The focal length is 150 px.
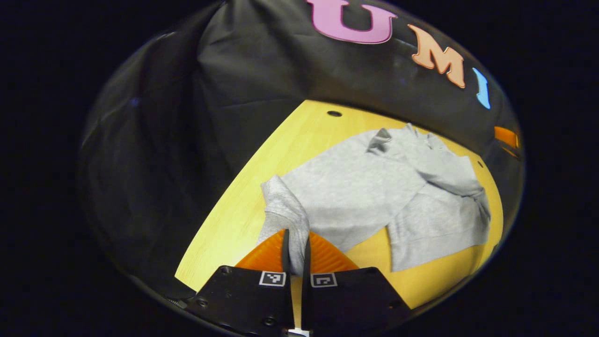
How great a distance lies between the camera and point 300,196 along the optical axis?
212 millimetres

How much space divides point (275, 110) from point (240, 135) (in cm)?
19.2

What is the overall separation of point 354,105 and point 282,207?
0.57m

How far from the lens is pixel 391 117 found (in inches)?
19.90

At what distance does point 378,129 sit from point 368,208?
35.7 cm

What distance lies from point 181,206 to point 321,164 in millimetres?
438

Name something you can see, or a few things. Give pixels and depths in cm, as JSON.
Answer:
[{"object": "grey garment", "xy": [355, 192], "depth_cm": 21.4}]

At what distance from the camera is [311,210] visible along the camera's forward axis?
0.19 m

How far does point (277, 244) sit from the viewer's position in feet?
0.33

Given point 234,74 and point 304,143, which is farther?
point 234,74

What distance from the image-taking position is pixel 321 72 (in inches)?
17.55

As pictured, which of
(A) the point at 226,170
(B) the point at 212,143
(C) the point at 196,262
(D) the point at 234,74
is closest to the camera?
(C) the point at 196,262

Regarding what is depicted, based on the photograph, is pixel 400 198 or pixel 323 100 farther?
pixel 323 100

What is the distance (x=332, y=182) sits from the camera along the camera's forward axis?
0.765 ft

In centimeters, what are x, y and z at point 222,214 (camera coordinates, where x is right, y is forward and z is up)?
(-11.6, 19.5, -7.3)

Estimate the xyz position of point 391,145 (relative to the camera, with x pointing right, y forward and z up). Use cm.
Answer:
(20.0, 27.8, 6.4)

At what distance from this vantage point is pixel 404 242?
0.472 feet

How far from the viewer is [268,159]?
0.971ft
